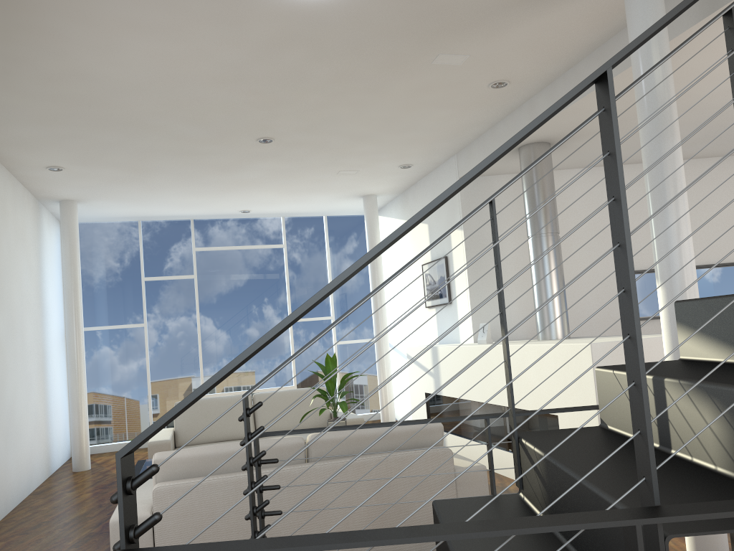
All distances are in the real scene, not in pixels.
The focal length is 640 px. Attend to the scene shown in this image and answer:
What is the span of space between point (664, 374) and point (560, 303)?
116 inches

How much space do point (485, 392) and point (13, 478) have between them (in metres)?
3.28

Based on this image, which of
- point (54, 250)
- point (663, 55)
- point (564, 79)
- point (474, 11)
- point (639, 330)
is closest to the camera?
point (639, 330)

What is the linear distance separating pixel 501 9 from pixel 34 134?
2942 millimetres

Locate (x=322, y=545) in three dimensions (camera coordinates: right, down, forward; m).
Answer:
(-0.06, 0.32, 0.81)

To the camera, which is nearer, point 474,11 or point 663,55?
point 663,55

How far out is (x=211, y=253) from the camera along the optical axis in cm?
705

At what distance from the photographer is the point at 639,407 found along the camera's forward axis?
0.90 metres

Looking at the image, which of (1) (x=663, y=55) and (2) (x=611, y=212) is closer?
(2) (x=611, y=212)

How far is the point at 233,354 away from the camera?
702 centimetres

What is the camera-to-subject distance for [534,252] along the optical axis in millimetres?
4363

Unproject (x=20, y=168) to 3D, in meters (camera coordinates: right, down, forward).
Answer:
(-2.56, -0.91, 4.69)

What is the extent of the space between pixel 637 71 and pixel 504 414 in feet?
5.29

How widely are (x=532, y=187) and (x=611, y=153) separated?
3.57 meters

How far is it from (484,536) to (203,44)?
281cm

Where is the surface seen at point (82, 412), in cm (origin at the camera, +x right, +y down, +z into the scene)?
(-251, 106, 560)

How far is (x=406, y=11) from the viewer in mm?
2857

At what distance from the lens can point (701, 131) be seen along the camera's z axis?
4.44 meters

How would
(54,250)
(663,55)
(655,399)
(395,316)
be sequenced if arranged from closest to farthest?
(655,399), (663,55), (54,250), (395,316)

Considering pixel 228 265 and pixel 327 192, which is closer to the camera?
pixel 327 192

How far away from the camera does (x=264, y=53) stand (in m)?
3.15

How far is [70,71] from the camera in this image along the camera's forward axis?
3.17 metres

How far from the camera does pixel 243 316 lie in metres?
7.09
